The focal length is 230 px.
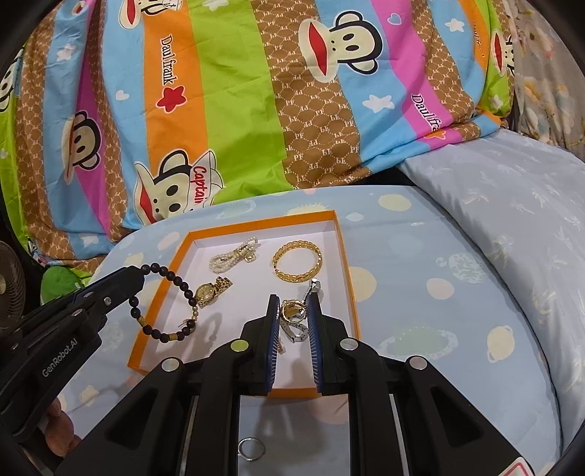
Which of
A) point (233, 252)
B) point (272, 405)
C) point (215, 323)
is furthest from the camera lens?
point (233, 252)

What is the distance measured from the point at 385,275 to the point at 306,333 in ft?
0.336

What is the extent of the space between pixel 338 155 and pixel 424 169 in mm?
153

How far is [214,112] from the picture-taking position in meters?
0.380

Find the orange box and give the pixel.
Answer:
(154, 322)

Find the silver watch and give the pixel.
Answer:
[294, 322]

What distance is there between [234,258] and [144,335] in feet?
0.475

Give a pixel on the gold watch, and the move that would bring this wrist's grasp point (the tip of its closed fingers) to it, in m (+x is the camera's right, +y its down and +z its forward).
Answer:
(210,289), offset (-0.094, 0.012, 0.108)

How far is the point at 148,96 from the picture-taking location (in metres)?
0.338

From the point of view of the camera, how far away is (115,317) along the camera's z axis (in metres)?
0.238

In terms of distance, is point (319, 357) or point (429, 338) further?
point (429, 338)

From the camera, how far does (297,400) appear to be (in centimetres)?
14.6

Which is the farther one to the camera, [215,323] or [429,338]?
[215,323]

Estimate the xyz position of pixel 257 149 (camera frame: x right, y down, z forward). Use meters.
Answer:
(-0.069, -0.183, 0.400)

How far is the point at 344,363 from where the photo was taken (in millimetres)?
70

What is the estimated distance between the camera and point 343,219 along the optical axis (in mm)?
308

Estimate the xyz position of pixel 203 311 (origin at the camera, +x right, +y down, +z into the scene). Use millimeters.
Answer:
(-100, 72, 230)

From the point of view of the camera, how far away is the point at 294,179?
398 millimetres

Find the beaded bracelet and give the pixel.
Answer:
(165, 304)

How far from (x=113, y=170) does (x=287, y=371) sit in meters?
0.639

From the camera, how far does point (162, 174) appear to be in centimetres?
39.2
